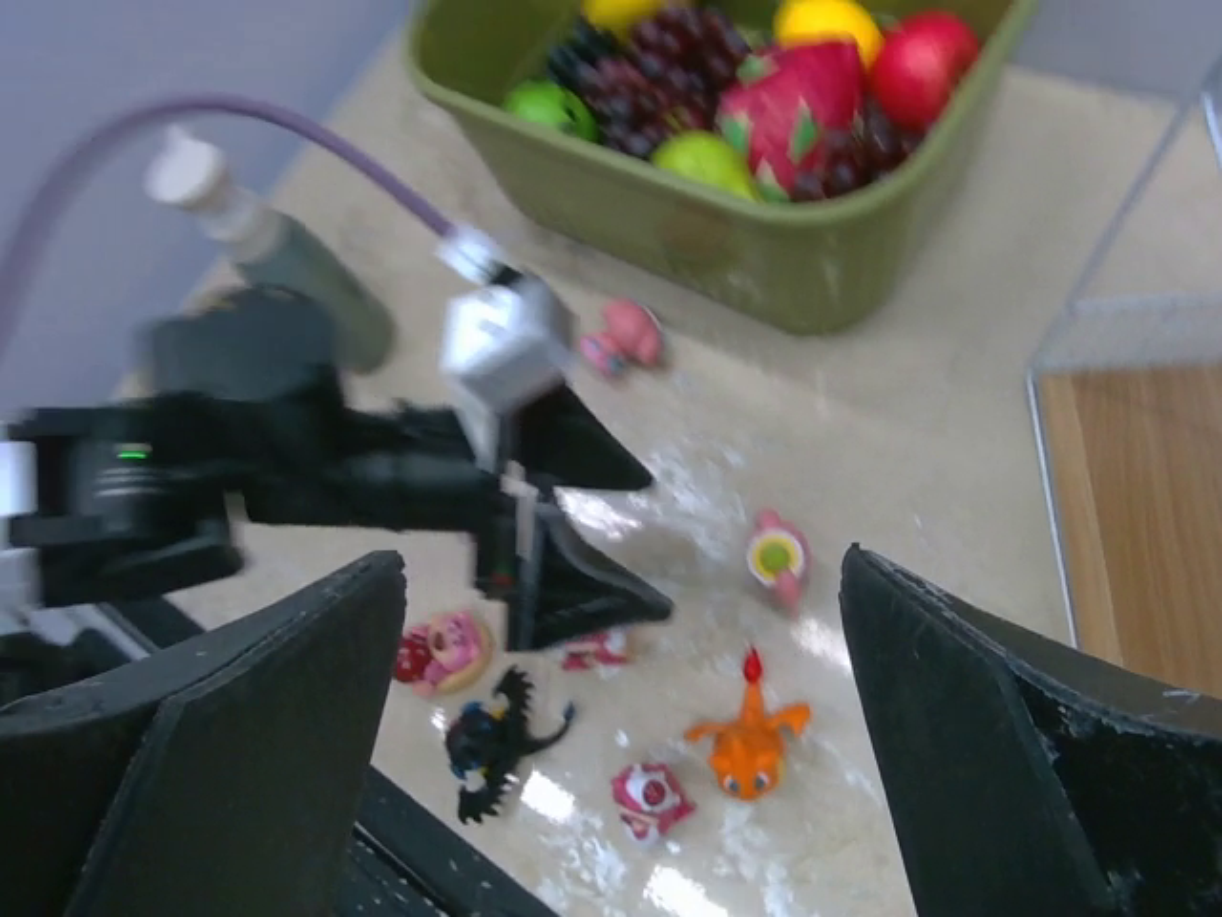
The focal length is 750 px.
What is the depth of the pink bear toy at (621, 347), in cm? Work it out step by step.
Physical span ~ 5.7 cm
Edge pixels: (603, 374), (648, 310)
Span in the image = sqrt((648 - 603)**2 + (374 - 310)**2) = 78 px
Depth = focal length * physical span / span in the image = 750 * 5.7 / 78 = 54.8 cm
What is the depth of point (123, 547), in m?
0.297
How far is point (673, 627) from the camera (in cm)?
50.0
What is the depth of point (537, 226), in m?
0.648
